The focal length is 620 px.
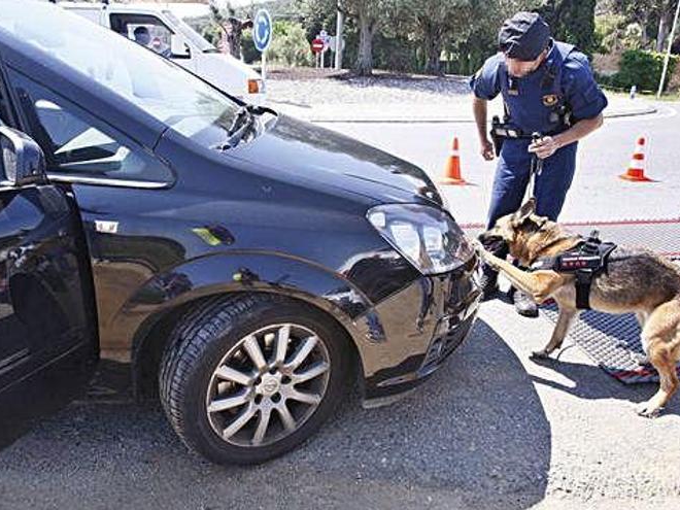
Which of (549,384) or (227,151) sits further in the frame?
(549,384)

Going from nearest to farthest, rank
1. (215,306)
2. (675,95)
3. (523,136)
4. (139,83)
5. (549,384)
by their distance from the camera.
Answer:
(215,306) → (139,83) → (549,384) → (523,136) → (675,95)

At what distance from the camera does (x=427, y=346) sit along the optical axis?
2.49 metres

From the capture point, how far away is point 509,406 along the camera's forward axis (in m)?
2.92

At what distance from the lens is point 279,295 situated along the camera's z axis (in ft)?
7.19

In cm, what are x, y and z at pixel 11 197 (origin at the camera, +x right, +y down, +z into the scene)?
(-101, -18, 187)

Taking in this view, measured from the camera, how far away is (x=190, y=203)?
206 cm

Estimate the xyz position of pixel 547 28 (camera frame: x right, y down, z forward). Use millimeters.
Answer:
(1072, -1173, 3233)

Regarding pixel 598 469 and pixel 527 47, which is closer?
pixel 598 469

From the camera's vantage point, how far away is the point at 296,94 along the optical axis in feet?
57.7

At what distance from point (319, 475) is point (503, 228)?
1699mm

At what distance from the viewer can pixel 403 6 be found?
70.3ft

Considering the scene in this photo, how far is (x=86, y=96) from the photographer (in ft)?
6.74

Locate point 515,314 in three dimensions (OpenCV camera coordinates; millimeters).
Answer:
(1088, 371, 3871)

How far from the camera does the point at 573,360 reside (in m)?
3.37

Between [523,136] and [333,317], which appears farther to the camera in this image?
[523,136]

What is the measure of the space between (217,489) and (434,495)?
82cm

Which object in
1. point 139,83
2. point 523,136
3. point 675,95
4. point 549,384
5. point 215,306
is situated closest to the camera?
point 215,306

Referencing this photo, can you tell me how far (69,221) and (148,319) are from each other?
43 cm

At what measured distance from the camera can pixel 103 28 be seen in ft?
9.77

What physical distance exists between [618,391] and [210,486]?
6.68 feet

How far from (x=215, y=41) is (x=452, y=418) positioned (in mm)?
31439

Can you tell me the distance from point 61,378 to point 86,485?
1.58 feet
